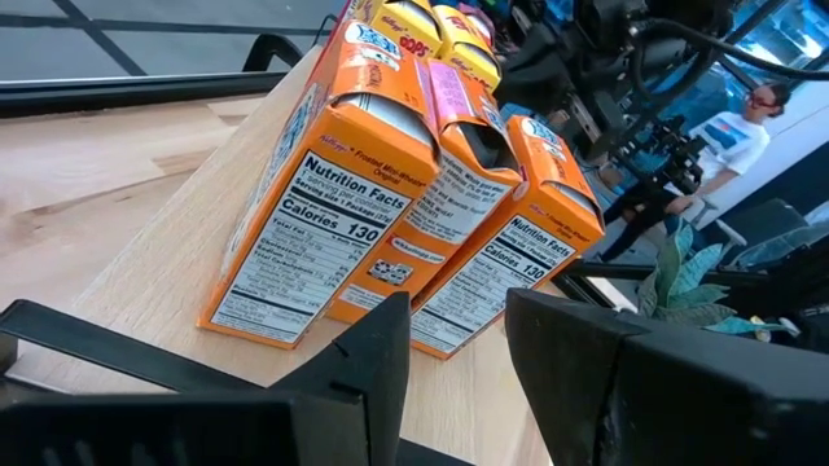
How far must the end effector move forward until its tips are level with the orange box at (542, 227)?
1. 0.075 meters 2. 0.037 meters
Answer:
1. 0.075 meters
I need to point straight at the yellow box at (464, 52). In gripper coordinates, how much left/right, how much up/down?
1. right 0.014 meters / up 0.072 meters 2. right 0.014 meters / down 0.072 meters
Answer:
1. right 0.014 meters / up 0.072 meters
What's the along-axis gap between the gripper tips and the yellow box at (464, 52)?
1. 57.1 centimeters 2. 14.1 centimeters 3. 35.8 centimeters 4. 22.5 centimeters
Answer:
2. 14.1 centimeters
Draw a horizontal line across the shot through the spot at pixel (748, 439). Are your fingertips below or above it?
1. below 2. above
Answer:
2. above
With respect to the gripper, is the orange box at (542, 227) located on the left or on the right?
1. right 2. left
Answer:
1. right
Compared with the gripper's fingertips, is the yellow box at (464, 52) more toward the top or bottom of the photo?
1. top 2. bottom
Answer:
1. top
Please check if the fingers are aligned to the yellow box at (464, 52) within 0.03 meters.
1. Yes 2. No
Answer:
2. No
